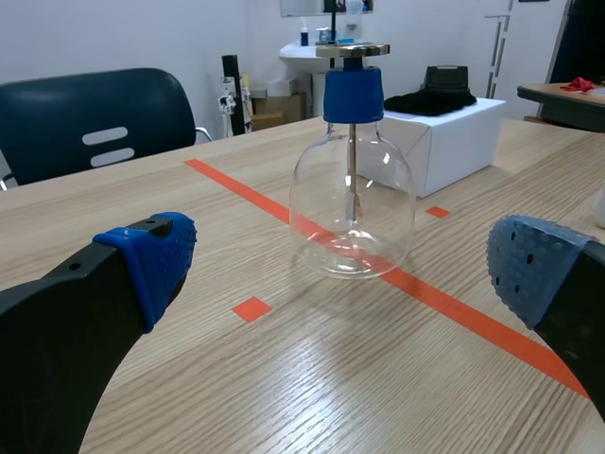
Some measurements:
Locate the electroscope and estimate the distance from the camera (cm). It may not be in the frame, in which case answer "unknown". 351,181, 23.9 centimetres
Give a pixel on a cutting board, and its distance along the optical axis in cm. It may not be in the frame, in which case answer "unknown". unknown
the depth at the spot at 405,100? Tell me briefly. The estimated depth of the spot at 405,100 from the camera is 43.2 centimetres.
